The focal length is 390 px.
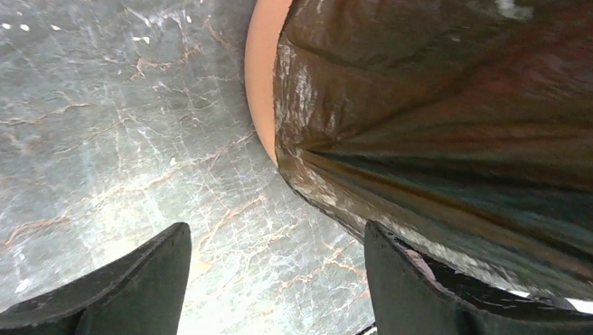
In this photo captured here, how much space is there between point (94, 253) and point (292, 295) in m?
0.172

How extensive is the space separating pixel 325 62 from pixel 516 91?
0.074 metres

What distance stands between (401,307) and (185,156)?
184mm

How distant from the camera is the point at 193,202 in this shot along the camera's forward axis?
25.9 centimetres

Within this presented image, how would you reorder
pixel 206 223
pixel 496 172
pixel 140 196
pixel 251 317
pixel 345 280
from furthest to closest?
pixel 345 280
pixel 251 317
pixel 206 223
pixel 140 196
pixel 496 172

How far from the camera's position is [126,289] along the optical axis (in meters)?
0.085

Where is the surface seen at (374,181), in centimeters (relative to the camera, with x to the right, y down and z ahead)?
(3.2, 0.6, 16.3)

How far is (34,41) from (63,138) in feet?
0.161

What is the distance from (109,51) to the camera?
214mm

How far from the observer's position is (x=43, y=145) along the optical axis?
196mm

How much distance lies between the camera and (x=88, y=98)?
20.8 centimetres

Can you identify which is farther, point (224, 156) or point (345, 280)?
point (345, 280)

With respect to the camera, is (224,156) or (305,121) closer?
(305,121)

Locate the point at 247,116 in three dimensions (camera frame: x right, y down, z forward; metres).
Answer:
(-0.036, -0.036, 0.280)

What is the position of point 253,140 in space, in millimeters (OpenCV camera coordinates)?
(-32, -20, 286)

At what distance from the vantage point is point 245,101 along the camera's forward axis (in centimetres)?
27.8

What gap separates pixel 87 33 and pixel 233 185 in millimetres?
130

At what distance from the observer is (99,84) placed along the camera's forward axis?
21.2cm

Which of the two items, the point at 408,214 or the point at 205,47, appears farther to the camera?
the point at 205,47

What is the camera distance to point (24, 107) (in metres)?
0.189

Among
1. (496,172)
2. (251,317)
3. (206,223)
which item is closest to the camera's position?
(496,172)

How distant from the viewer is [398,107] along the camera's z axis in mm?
147

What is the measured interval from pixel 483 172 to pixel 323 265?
0.804ft
